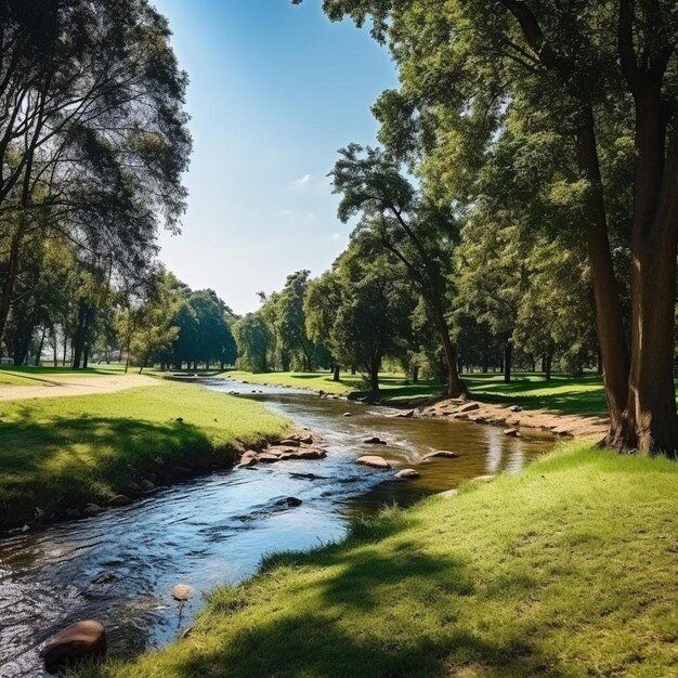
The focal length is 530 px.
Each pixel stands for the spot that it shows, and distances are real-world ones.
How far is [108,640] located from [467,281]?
38299 millimetres

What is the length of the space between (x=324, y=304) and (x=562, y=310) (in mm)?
31959

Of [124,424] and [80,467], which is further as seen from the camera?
[124,424]

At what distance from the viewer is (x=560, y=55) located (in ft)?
33.5

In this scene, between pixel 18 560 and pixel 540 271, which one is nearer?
pixel 18 560

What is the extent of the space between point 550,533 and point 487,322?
134 feet

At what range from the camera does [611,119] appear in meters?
12.8

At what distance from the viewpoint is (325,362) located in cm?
7981

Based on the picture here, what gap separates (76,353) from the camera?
6334 cm

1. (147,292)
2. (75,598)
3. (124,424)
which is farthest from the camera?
(147,292)

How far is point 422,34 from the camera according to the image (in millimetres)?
12727

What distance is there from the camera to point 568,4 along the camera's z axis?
1008 centimetres

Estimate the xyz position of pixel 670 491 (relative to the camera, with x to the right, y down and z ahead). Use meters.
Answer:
(4.41, 2.02, 6.98)

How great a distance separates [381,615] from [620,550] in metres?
2.59

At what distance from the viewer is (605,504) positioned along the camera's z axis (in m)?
6.77

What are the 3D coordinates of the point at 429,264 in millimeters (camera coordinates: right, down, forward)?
(6580, -5398, 38219)

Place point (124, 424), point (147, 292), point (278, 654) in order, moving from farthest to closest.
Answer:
point (147, 292), point (124, 424), point (278, 654)

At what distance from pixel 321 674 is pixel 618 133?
14873mm

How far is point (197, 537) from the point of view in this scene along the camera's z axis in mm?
9625

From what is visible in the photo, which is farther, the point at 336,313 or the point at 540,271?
the point at 336,313

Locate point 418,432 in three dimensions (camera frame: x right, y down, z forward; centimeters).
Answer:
(368, 433, 2427)

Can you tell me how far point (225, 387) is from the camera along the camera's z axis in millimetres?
62531

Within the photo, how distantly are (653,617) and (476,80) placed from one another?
39.1ft
